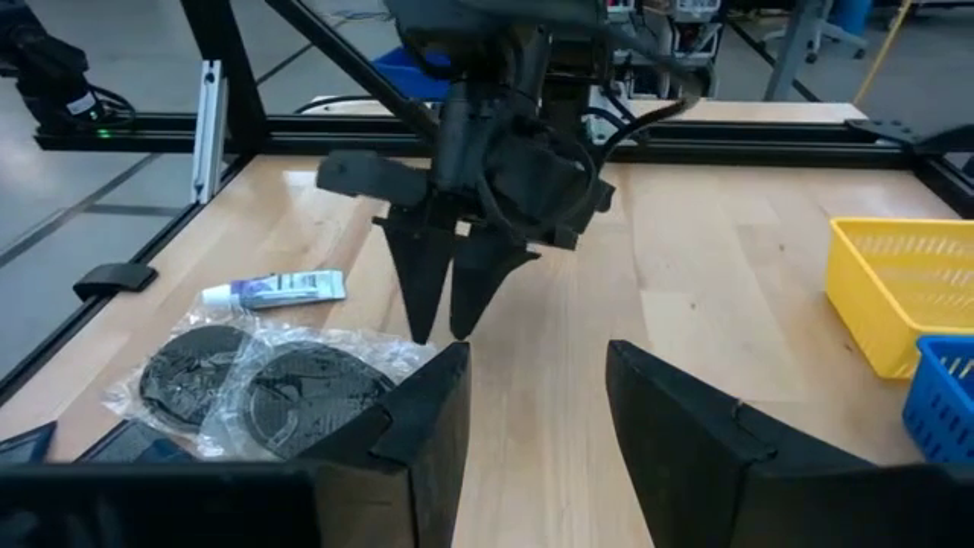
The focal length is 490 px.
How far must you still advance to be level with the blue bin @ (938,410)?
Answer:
About 11.5cm along the axis.
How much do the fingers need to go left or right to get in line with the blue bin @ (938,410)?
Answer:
Probably 22.0cm to the right.
